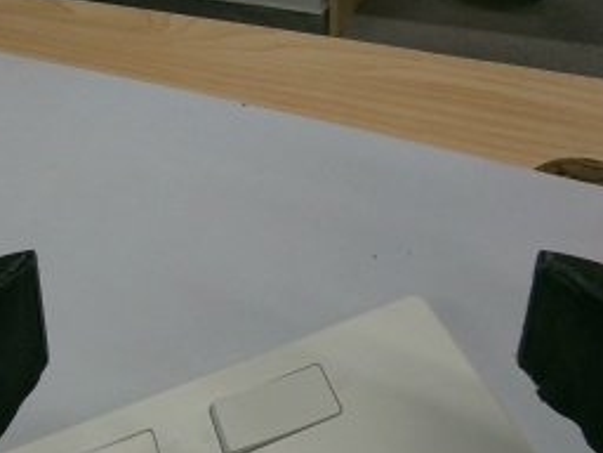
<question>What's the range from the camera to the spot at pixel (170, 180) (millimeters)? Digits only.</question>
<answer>208</answer>
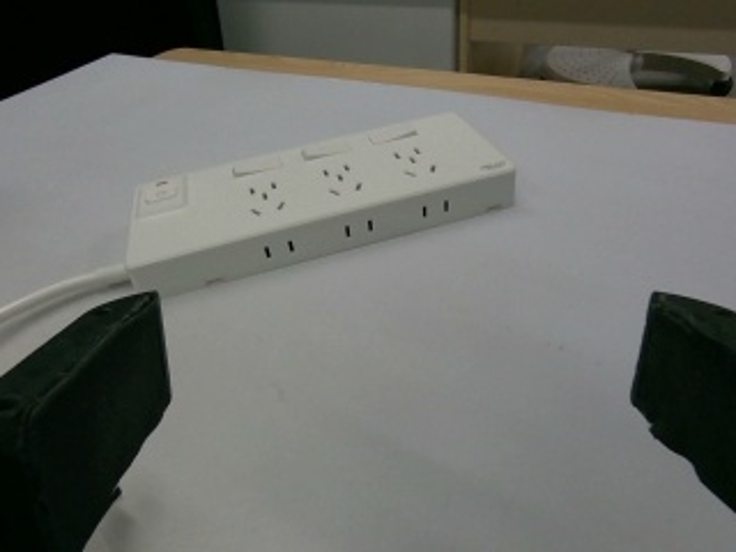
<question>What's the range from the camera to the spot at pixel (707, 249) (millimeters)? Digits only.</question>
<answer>248</answer>
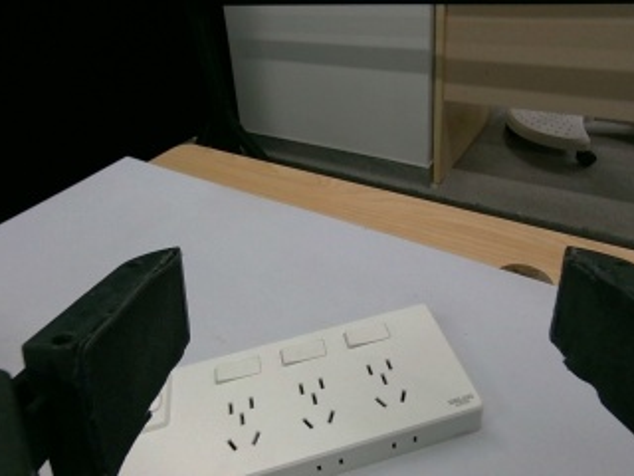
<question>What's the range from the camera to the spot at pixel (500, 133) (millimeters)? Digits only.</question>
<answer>1860</answer>
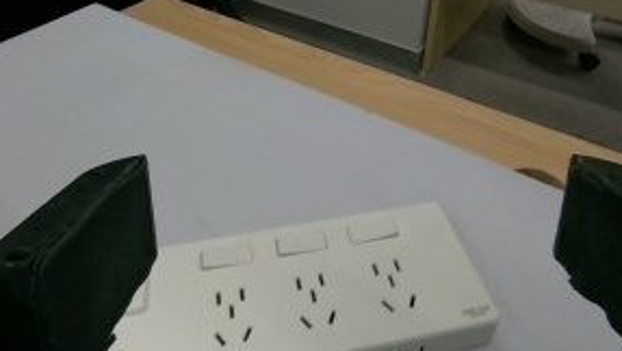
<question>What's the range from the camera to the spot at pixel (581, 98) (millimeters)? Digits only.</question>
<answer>1487</answer>
